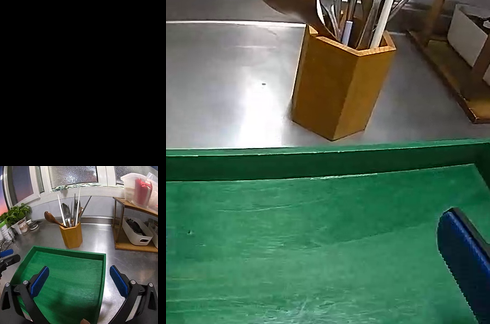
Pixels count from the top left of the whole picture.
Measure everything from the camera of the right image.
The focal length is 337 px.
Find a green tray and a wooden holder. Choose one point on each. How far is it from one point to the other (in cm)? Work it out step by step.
Green tray: at (319, 163), depth ≈ 27.0 cm
Wooden holder: at (341, 86), depth ≈ 29.4 cm
Gap across the image ≈ 6.7 cm
Depth gap = 29.4 - 27.0 = 2.4 cm
Total distance = sqrt(gap across the image^2 + depth gap^2) = sqrt(6.7^2 + 2.4^2) = 7.1 cm
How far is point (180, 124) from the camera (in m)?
0.315
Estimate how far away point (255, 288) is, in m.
0.202
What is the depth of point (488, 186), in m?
0.307
